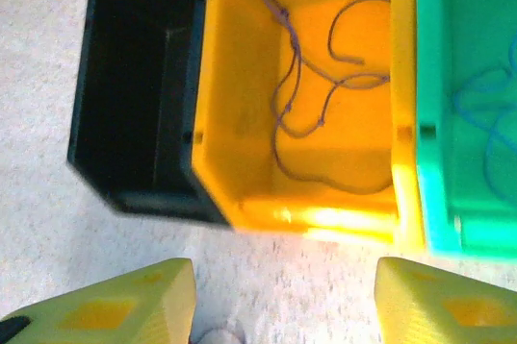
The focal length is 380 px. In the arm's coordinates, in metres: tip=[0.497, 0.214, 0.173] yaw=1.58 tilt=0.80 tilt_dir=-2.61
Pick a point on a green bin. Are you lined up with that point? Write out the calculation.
Green bin: at (431, 210)
Going straight down, the gripper lands at: (390, 244)
Offset right in the picture ~ 0.024 m
Offset up in the picture ~ 0.017 m
Picture right, in the arm's axes = (cos(yaw), sin(yaw)) = (cos(1.58), sin(1.58)) = (-0.009, 1.000)
Picture up, in the arm's axes = (-sin(yaw), cos(yaw)) = (-1.000, -0.009)
Move = offset right * picture right + offset up * picture up = 0.024 * (-0.009, 1.000) + 0.017 * (-1.000, -0.009) = (-0.017, 0.024) m
Target = tip + move = (0.497, 0.214) + (-0.017, 0.024) = (0.480, 0.238) m
Distance to move = sqrt((-0.017)**2 + 0.024**2) = 0.029 m
Lined up (within 0.02 m)? 0.029 >= 0.02, so no
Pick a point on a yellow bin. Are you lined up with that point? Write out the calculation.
Yellow bin: at (230, 95)
Going straight down, the gripper lands at: (390, 244)
Offset right in the picture ~ -0.086 m
Offset up in the picture ~ 0.089 m
Picture right, in the arm's axes = (cos(yaw), sin(yaw)) = (cos(1.58), sin(1.58)) = (-0.009, 1.000)
Picture up, in the arm's axes = (-sin(yaw), cos(yaw)) = (-1.000, -0.009)
Move = offset right * picture right + offset up * picture up = -0.086 * (-0.009, 1.000) + 0.089 * (-1.000, -0.009) = (-0.088, -0.087) m
Target = tip + move = (0.497, 0.214) + (-0.088, -0.087) = (0.409, 0.127) m
Distance to move = sqrt((-0.088)**2 + (-0.087)**2) = 0.124 m
Lined up (within 0.02 m)? 0.124 >= 0.02, so no
